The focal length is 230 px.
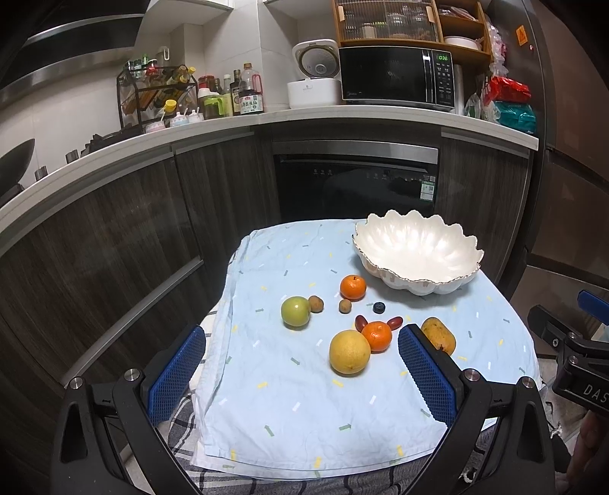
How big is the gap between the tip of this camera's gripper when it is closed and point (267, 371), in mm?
209

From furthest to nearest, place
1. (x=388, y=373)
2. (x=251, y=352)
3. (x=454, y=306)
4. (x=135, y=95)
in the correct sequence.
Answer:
(x=135, y=95), (x=454, y=306), (x=251, y=352), (x=388, y=373)

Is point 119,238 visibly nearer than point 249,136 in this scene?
Yes

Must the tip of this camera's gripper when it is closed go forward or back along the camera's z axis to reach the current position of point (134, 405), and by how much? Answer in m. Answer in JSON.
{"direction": "back", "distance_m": 0.083}

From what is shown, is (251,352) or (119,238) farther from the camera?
(119,238)

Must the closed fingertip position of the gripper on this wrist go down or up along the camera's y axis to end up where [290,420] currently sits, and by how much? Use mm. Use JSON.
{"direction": "down", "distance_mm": 159}

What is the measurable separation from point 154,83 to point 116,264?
2.570 feet

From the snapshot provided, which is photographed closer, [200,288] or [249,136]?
[200,288]

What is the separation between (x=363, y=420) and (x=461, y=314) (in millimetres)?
253

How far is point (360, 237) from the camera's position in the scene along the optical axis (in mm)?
487

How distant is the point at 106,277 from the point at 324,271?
504 mm

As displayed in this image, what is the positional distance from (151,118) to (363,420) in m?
1.261

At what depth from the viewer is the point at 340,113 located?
0.607 meters

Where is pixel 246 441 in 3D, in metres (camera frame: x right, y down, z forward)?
(-0.065, 0.213, 0.207)

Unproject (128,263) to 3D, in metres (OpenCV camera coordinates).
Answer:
(-0.419, 0.011, 0.452)

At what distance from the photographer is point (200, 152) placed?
22.77 inches

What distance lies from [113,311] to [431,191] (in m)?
0.958

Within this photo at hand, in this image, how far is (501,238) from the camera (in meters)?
0.578

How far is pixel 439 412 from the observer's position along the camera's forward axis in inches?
2.31

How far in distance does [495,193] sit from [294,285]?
0.672m

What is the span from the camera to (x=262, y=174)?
0.859 meters

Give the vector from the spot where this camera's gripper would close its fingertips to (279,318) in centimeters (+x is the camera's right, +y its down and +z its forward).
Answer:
(-3.7, 6.4, 24.8)

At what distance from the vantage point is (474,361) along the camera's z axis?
25.2 cm

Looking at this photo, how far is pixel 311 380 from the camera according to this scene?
27.9 centimetres

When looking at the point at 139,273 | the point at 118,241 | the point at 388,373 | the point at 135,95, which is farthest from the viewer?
the point at 135,95

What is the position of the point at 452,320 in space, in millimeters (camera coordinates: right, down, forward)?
(255, 105, 328)

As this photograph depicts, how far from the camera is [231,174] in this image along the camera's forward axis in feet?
2.367
